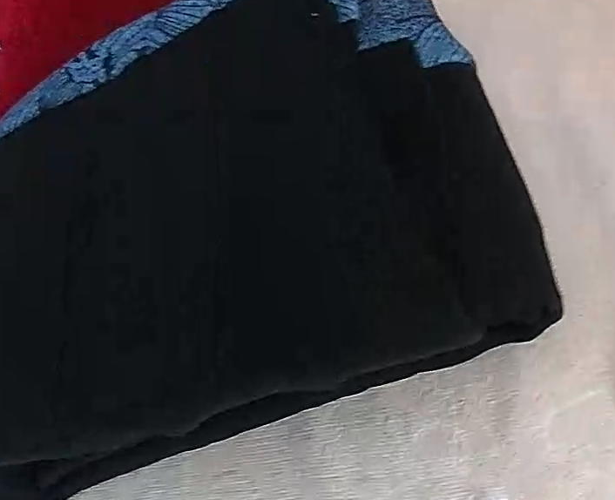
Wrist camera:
Distance of pixel <547, 334> from the lens?
=> ~18.4 cm
How far is the pants near <219, 229> from me, looking through this camera?
=> ~19.7 cm
Report the depth value at pixel <251, 210>.
=> ~19.5 cm
Figure out whether pixel <101, 129> or pixel <576, 321> is nearer the camera.
=> pixel <576, 321>
Is it pixel <567, 360> or pixel <291, 2> that's closer to the camera?
=> pixel <567, 360>
What's the distance to pixel <354, 452> from the camera position?
=> ~19.2 cm
What is the distance between pixel <547, 334> and the pants near <219, 229>, measured point to point?
=> ~12.7 cm
